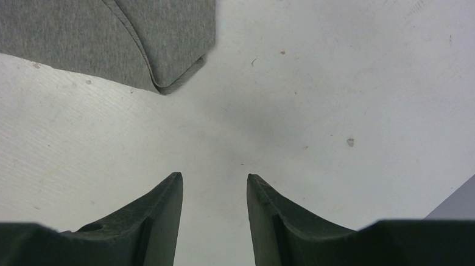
The forward distance from the fingertips along the tool axis to the grey fabric near [78, 36] is 130 mm.
From the hand's current position, the grey fabric near [78, 36] is to the left.
